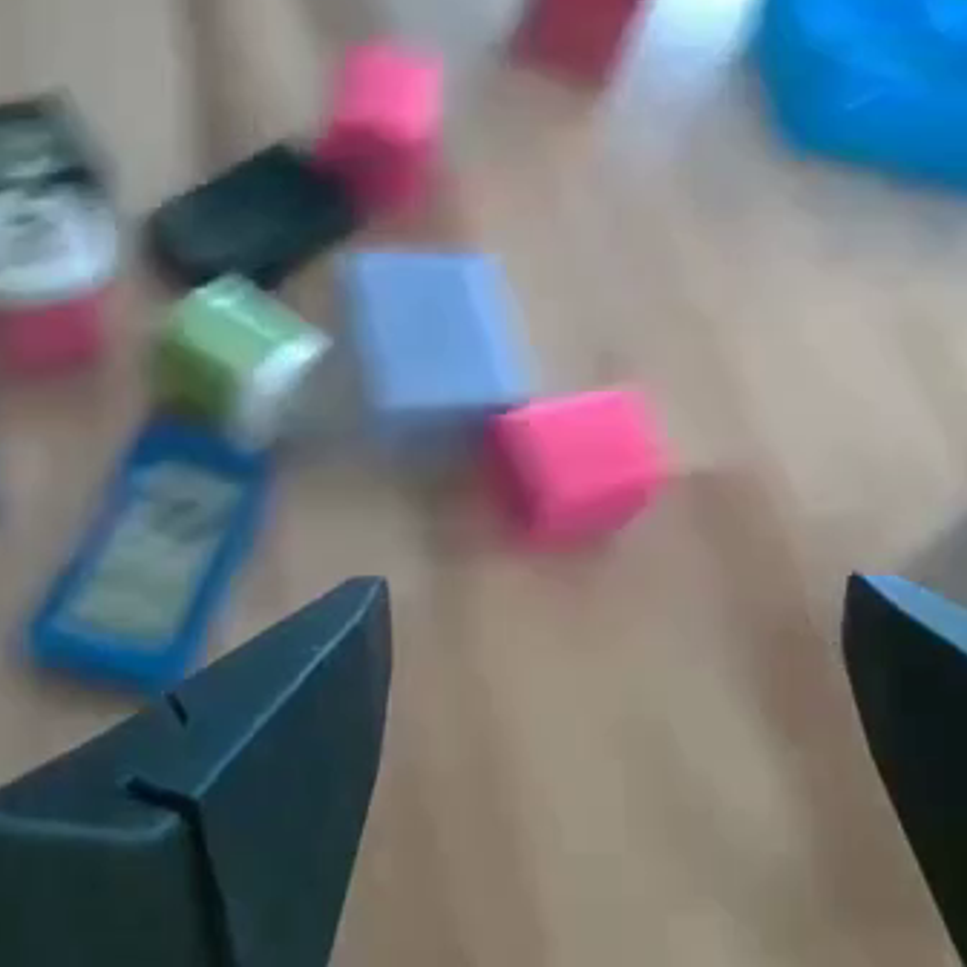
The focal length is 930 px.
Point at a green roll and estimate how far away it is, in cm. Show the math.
Pixel: (237, 352)
Edge pixels: (165, 320), (291, 395)
Span in pixels = √((291 − 165)² + (395 − 320)²) = 147 px
Real span ≈ 3.6 cm
Depth = focal length × real span / span in pixels = 930 × 3.6 / 147 = 22.8 cm
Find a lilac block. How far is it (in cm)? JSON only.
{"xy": [430, 329], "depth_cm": 26.4}
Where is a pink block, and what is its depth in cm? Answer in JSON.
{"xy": [579, 464], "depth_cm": 25.3}
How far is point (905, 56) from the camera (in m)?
0.50
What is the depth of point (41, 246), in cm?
22.5
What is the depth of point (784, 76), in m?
0.42
